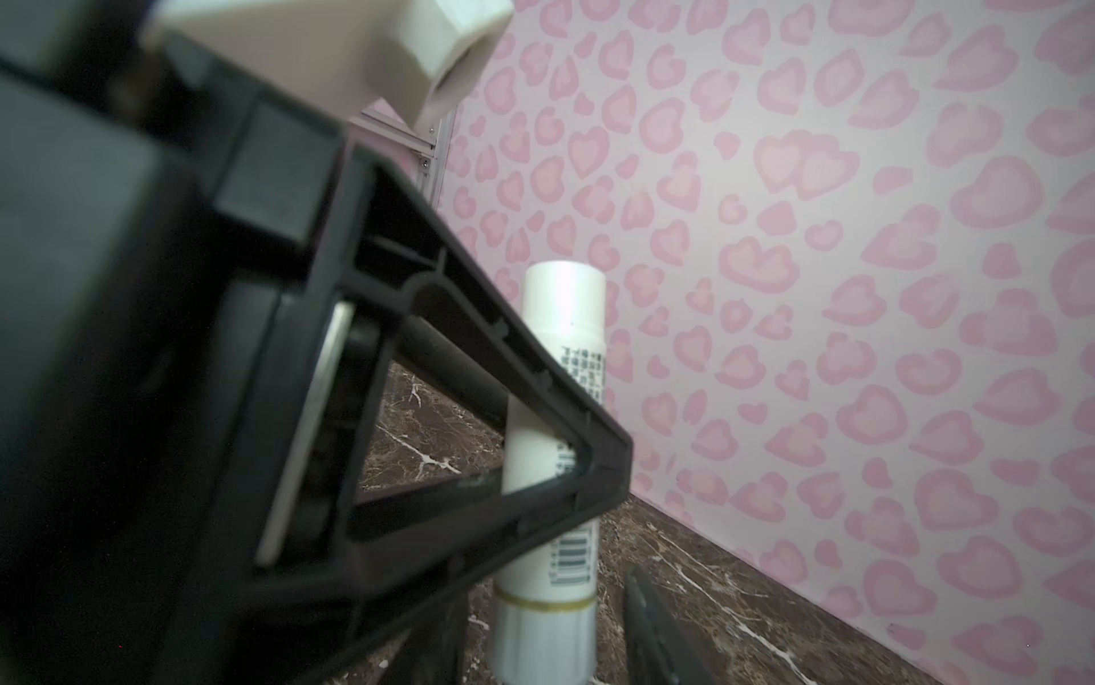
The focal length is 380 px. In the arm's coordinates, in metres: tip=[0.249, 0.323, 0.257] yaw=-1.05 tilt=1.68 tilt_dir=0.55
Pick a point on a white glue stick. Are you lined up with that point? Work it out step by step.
White glue stick: at (545, 588)
Spot straight below the gripper: (540, 563)
Offset right in the image ~ -0.001 m
Offset up in the image ~ -0.011 m
Image right, in the arm's axes = (cos(yaw), sin(yaw)) = (cos(-1.05), sin(-1.05)) = (0.498, -0.867)
Image up, in the arm's axes = (-sin(yaw), cos(yaw)) = (0.867, 0.498)
Move = offset right * image right + offset up * image up = -0.001 * (0.498, -0.867) + (-0.011) * (0.867, 0.498) = (-0.010, -0.005) m
New position = tip + move = (0.249, 0.323) + (-0.010, -0.005) = (0.239, 0.318) m
Length of the move = sqrt((-0.010)**2 + (-0.005)**2) = 0.011 m
Lined up (within 0.02 m)? 0.011 < 0.02, so yes
